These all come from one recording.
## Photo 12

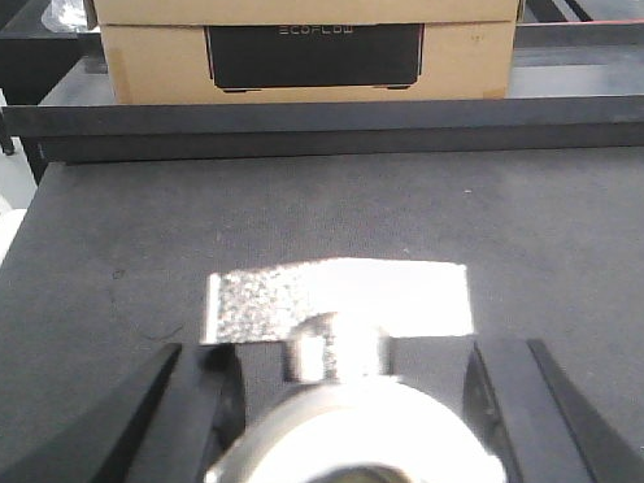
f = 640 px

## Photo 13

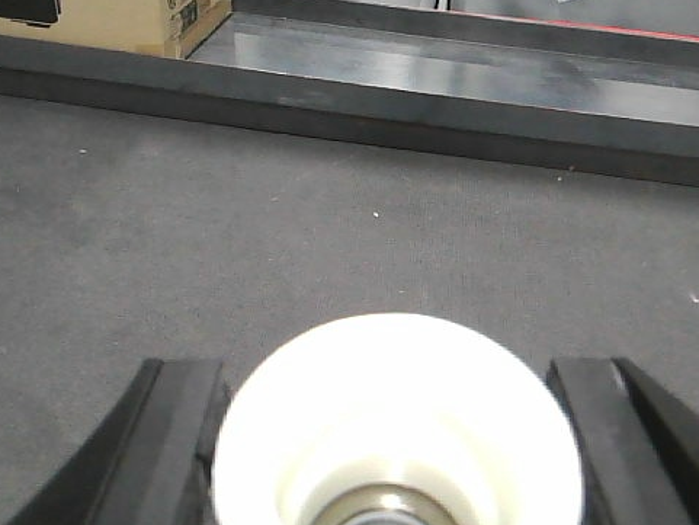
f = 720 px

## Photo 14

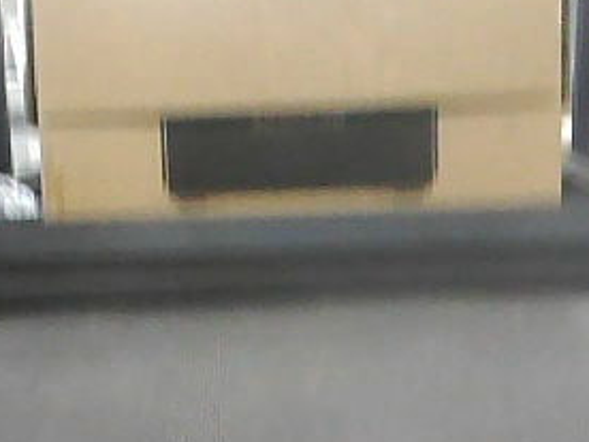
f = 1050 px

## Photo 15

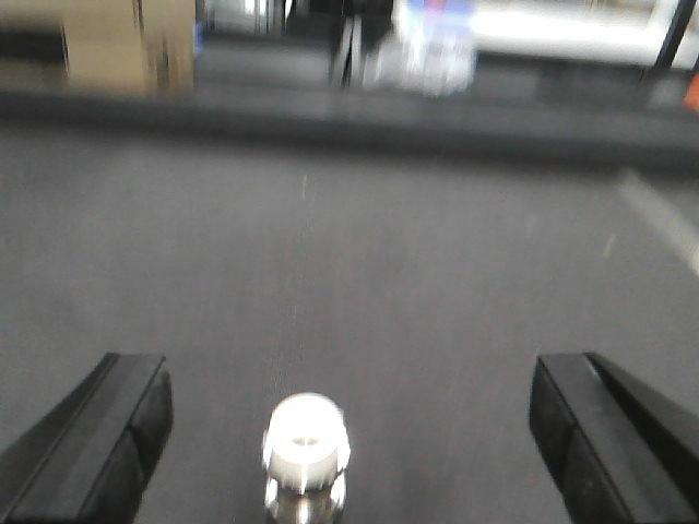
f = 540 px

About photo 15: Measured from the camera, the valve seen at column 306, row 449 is 31.2cm away.
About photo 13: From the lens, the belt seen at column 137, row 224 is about 70.3cm away.
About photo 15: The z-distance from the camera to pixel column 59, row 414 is 8.7cm.
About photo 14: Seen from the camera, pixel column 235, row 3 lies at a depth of 90.4cm.
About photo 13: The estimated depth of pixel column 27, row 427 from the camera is 53.8cm.
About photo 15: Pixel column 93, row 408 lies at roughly 8.9cm from the camera.
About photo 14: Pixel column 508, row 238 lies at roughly 93.1cm from the camera.
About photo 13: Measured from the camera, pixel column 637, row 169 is 80.0cm away.
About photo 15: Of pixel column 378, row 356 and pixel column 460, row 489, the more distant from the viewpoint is pixel column 378, row 356.
